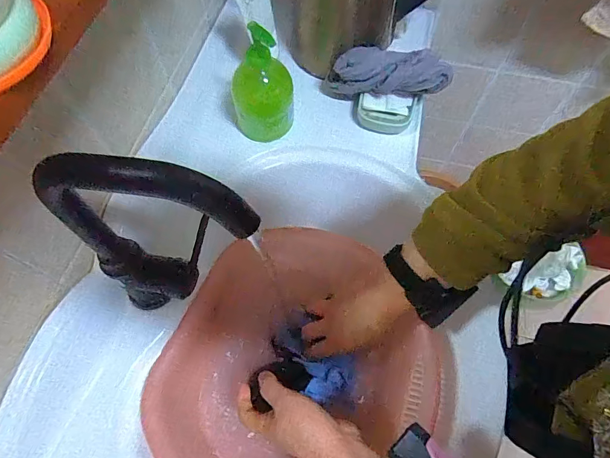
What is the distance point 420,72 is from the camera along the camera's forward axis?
0.522m

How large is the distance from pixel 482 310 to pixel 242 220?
355mm

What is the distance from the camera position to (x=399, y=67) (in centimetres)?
52.6

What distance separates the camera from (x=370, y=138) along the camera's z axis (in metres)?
0.568

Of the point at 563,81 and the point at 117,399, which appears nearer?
the point at 117,399

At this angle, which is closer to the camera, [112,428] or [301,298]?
[112,428]

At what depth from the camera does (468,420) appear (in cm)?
41.9

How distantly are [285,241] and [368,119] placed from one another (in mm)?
220

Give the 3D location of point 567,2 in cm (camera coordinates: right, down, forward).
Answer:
(43.2, -37.4, 62.8)

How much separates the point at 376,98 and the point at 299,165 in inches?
5.87

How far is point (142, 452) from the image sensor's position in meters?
0.401

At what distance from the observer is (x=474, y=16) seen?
0.654 meters

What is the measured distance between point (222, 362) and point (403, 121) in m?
0.429

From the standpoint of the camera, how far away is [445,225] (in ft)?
1.125

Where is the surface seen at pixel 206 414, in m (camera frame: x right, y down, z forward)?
(-0.127, 0.238, 0.489)

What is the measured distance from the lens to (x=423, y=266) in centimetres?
37.5

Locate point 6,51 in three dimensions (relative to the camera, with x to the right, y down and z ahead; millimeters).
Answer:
(-150, -90, 192)

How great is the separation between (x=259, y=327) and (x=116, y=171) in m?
0.354

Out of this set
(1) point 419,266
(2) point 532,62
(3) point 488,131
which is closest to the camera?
(1) point 419,266

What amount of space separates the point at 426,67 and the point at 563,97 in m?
0.409

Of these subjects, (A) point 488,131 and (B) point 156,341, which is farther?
(A) point 488,131

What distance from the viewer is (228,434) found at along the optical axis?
1.586ft

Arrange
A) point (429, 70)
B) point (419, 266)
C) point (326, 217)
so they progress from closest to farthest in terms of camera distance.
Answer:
point (419, 266)
point (429, 70)
point (326, 217)
